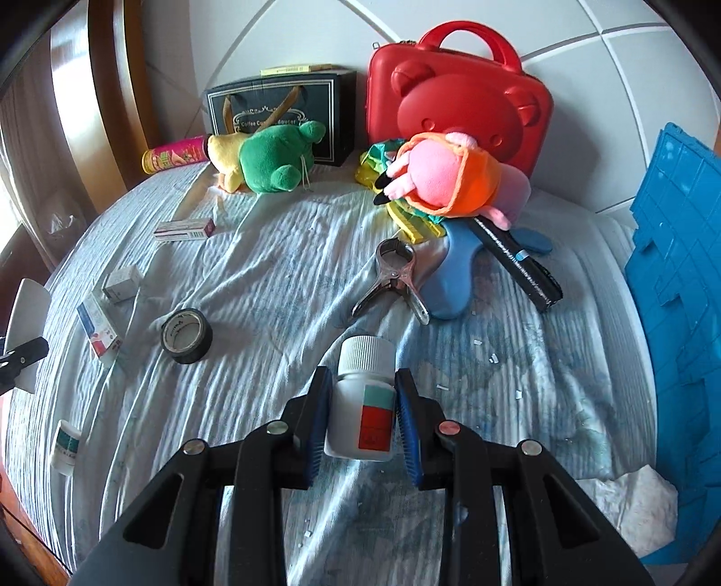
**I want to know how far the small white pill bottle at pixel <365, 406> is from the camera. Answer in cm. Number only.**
9.9

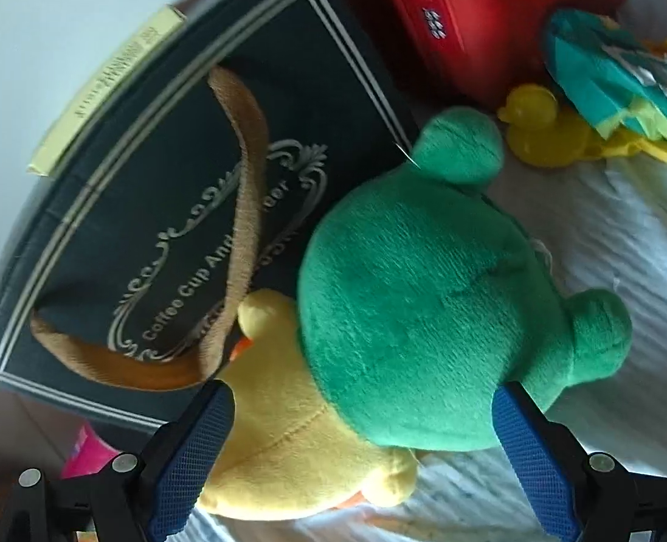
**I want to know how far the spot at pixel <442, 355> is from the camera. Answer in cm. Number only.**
10.9

